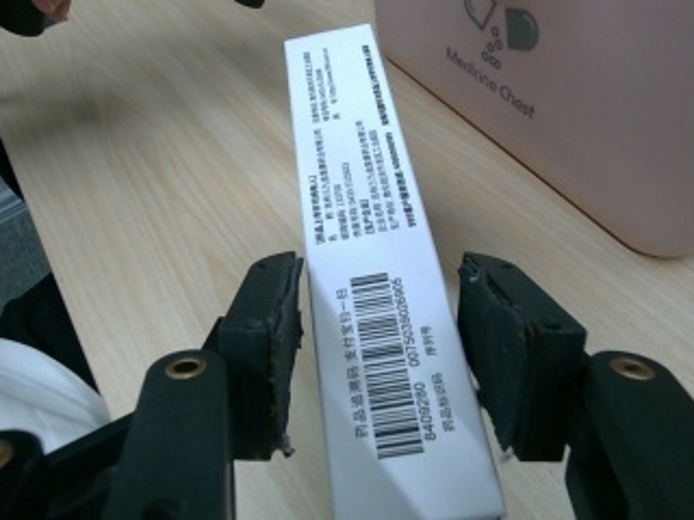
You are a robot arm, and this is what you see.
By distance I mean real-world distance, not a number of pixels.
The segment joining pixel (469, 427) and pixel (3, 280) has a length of 117.5cm.
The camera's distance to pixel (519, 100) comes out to 20.0cm.
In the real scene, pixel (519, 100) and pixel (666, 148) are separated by 6.4cm, point to point.
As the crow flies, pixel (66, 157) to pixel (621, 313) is 29.5cm.
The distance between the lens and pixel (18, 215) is 106.1cm.
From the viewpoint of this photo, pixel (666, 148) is 15.3cm away.
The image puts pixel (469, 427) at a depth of 6.9cm.
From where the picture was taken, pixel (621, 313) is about 18.4cm away.
